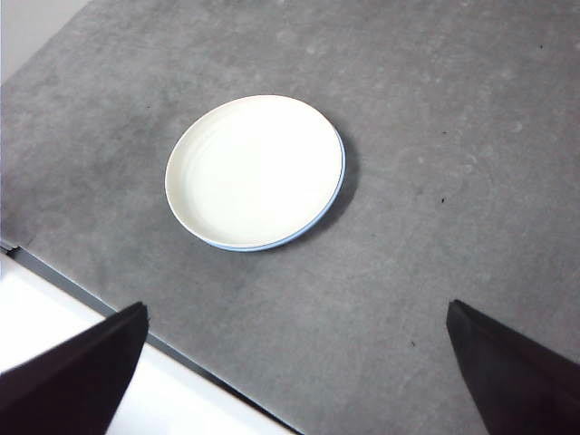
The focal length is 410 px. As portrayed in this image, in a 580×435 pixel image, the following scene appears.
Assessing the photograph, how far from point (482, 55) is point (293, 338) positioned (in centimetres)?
40.2

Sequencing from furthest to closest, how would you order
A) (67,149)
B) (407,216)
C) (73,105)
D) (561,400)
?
(73,105), (67,149), (407,216), (561,400)

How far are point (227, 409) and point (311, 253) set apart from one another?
0.164 metres

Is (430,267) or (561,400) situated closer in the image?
(561,400)

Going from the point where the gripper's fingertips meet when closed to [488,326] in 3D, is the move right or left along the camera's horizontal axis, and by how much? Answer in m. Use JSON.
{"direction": "right", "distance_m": 0.046}

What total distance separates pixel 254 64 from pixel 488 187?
362mm

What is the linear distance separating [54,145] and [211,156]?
0.268m

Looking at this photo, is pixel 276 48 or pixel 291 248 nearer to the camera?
pixel 291 248

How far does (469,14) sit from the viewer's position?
0.537 meters

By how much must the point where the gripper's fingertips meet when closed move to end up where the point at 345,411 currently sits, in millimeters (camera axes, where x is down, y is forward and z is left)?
(135, 222, -40)

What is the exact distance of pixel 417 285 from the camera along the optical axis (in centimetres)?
38.1

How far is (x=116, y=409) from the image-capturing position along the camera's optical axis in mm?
107

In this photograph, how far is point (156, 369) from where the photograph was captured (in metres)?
0.400

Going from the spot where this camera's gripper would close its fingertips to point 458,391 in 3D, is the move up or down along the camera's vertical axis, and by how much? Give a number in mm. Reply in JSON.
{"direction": "down", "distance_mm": 113}

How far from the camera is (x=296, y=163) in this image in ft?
1.545

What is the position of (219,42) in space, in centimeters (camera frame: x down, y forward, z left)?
(-26.9, 63.4, 12.0)

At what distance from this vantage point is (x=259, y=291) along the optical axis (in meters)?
0.415

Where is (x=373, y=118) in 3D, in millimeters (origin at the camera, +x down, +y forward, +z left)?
(-118, 491, -92)

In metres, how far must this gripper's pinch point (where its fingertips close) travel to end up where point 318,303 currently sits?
0.277

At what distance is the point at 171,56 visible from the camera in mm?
644

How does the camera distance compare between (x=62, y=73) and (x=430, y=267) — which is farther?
(x=62, y=73)

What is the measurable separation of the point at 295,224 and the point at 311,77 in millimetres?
231

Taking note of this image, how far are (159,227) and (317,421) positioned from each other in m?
0.280

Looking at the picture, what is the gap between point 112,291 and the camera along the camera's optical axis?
45.8cm

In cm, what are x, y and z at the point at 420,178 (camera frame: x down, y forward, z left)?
(-4.0, 43.5, -13.1)

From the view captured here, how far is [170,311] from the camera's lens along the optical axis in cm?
43.0

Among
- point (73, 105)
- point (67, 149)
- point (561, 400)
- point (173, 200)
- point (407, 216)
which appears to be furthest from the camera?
point (73, 105)
